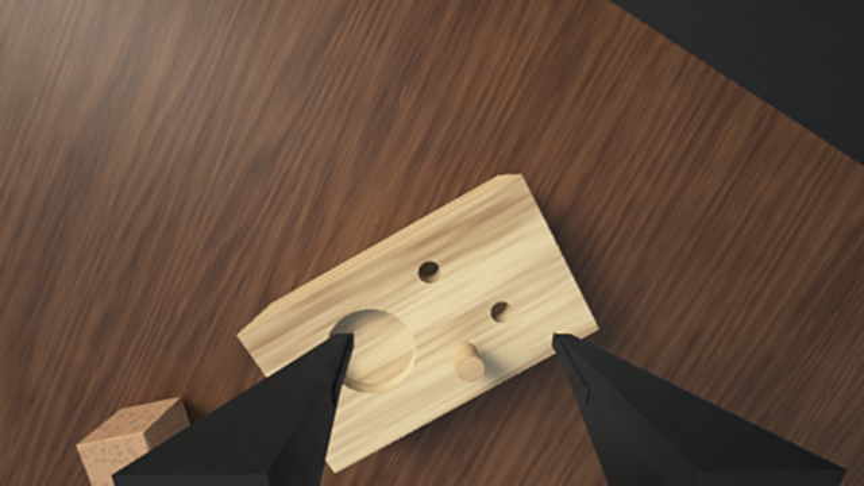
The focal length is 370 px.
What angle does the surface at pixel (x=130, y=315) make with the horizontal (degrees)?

0

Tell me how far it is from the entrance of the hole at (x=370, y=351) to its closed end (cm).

0.9

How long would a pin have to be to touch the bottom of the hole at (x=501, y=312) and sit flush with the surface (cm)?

1.1

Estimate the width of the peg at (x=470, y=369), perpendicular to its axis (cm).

1.3

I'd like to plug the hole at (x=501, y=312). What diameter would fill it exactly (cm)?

1.1

